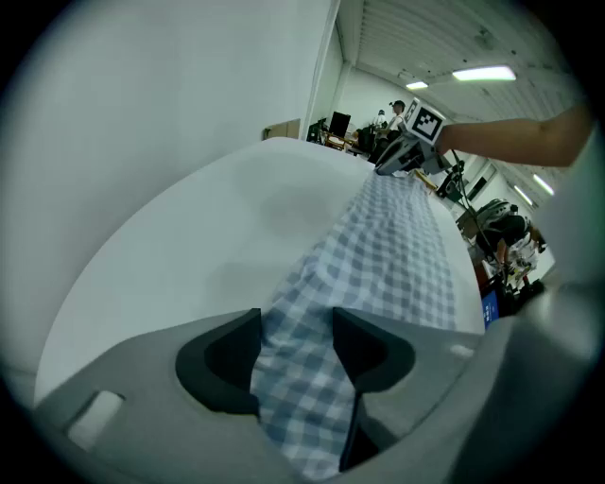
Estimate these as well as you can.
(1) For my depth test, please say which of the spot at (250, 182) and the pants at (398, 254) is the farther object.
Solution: The spot at (250, 182)
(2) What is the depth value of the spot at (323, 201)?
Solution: 207 mm
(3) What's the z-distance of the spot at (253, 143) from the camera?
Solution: 560 mm
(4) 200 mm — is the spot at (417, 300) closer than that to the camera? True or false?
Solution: True
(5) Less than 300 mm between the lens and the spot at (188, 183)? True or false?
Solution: True
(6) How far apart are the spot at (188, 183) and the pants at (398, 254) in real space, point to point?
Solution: 326 mm
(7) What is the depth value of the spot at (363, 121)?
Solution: 3208 mm
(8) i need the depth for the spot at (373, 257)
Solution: 145 mm
